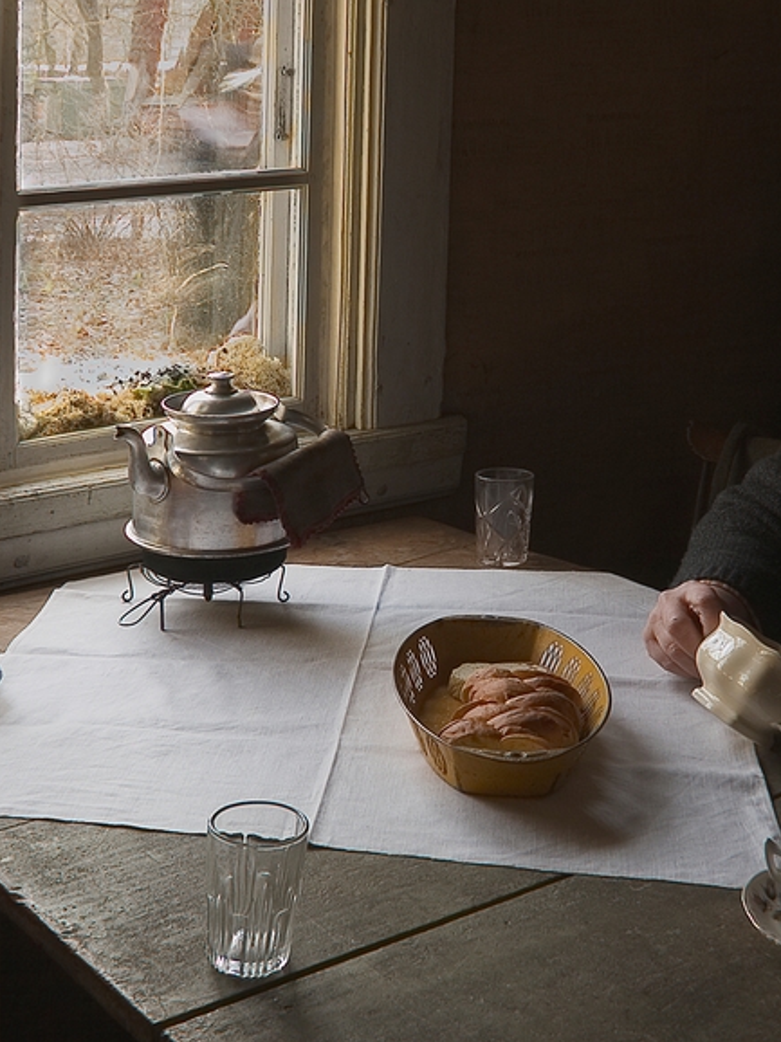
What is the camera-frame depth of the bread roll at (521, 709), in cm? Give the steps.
Opposite edges: (439, 729), (584, 736)
Actual span across the view ≈ 13.7 cm
Span in pixels = √((584 - 439)² + (736 - 729)²) = 145 px
Focal length ≈ 1880 px
Distance = focal length · actual span / span in pixels = 1880 · 13.7 / 145 = 177.6 cm
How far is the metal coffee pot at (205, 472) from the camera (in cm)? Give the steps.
Opposite edges: (114, 430), (320, 430)
Actual span across the view ≈ 23.2 cm
Span in pixels = 320 - 114 = 206 px
Distance = focal length · actual span / span in pixels = 1880 · 23.2 / 206 = 211.7 cm
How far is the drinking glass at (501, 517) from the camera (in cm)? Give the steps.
Opposite edges: (504, 467), (504, 567)
Actual span across the view ≈ 12.8 cm
Span in pixels = 567 - 467 = 100 px
Distance = focal length · actual span / span in pixels = 1880 · 12.8 / 100 = 240.6 cm
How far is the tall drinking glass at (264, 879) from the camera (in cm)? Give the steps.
Opposite edges: (262, 800), (236, 976)
Actual span across the view ≈ 13.6 cm
Span in pixels = √((262 - 236)² + (976 - 800)²) = 178 px
Distance = focal length · actual span / span in pixels = 1880 · 13.6 / 178 = 143.6 cm
